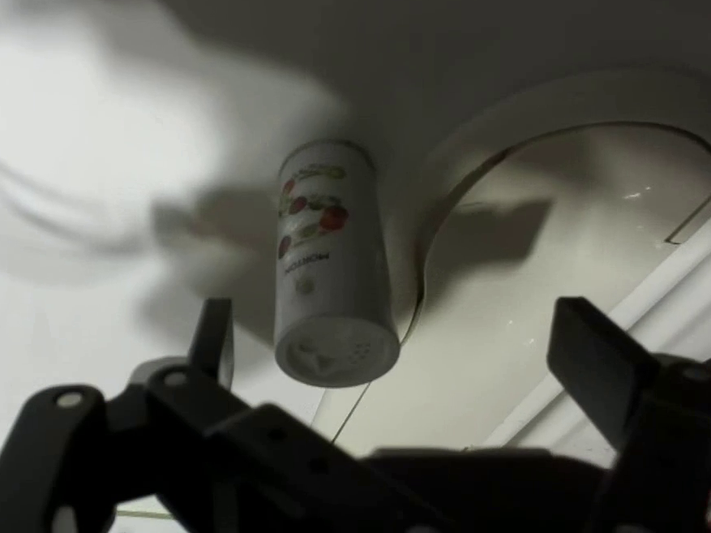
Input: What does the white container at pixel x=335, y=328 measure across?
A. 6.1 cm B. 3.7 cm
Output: B.
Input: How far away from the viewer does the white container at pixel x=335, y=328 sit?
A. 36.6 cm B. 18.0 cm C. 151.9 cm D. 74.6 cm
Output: B.
